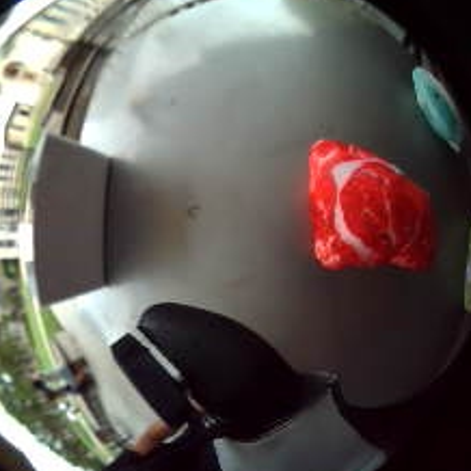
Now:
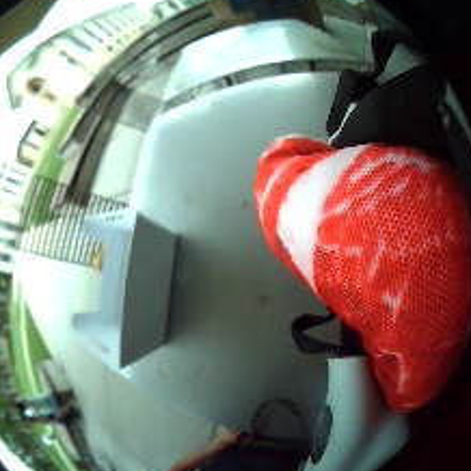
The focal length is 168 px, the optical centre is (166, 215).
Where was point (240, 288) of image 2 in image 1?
[166, 211]
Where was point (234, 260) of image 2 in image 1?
[159, 175]
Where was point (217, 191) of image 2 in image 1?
[145, 103]
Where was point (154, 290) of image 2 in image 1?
[78, 226]
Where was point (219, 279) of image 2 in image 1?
[145, 204]
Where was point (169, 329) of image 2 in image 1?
[109, 274]
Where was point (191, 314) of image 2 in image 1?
[123, 253]
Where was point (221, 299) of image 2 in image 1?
[148, 229]
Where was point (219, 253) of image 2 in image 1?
[144, 172]
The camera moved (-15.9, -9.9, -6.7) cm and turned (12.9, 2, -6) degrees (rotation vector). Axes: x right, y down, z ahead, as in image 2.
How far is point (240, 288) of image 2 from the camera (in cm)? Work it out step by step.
In image 1: (166, 211)
Lens distortion: too large to triangulate
Depth: about 30.3 cm
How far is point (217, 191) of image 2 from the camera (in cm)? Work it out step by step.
In image 1: (145, 103)
Lens distortion: too large to triangulate
Depth: about 40.9 cm
